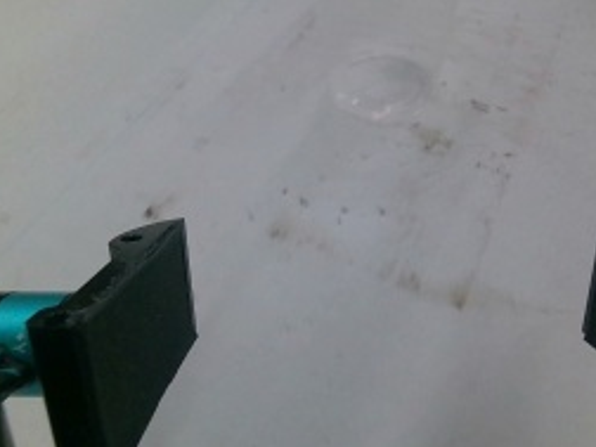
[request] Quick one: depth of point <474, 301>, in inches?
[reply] 6.6in.
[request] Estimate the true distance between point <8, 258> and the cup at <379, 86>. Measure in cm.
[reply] Around 16.8cm.
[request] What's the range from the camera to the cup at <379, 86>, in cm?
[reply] 23.9cm.
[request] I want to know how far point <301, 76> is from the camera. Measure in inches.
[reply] I'd estimate 9.7in.
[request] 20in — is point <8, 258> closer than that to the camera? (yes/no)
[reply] yes
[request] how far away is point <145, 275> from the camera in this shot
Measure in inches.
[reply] That's 3.4in.
